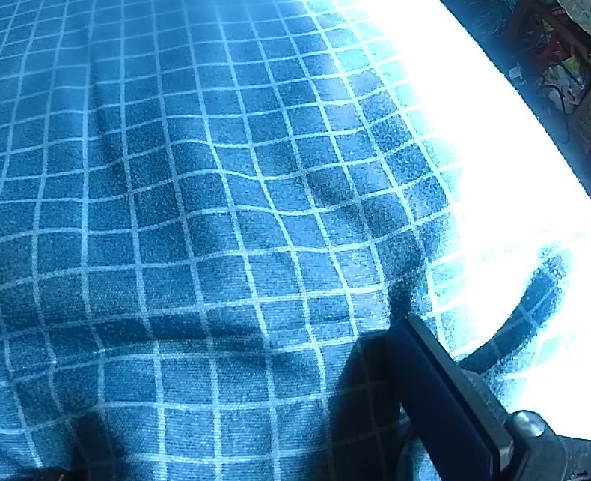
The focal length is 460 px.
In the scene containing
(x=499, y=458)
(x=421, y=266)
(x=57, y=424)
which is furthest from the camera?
(x=421, y=266)

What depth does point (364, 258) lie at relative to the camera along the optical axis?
0.375 feet

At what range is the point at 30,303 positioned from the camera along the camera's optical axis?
0.302ft

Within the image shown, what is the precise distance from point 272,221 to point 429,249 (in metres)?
0.042

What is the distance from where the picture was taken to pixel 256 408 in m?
0.088

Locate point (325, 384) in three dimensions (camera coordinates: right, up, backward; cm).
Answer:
(0.7, -3.0, -9.4)

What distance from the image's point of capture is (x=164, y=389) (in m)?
0.088

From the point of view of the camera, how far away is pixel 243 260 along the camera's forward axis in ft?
0.345

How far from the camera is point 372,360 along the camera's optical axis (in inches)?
3.93

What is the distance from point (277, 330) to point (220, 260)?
0.021 metres

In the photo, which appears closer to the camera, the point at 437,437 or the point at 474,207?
the point at 437,437

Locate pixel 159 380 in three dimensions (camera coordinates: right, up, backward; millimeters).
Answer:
(-27, -29, -90)

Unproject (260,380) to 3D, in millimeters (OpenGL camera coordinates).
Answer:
(-6, -29, -92)

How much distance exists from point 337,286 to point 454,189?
0.044 meters

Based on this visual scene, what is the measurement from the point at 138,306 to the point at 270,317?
2.9cm

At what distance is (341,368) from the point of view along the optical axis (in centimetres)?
9.6

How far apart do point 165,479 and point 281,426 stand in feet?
0.082

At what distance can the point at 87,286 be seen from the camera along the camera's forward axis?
0.315ft

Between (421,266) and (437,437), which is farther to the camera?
(421,266)

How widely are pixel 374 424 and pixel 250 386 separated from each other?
28 millimetres

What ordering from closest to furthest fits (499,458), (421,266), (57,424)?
(499,458), (57,424), (421,266)

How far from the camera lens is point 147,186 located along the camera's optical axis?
11.2cm

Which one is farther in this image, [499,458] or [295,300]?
[295,300]
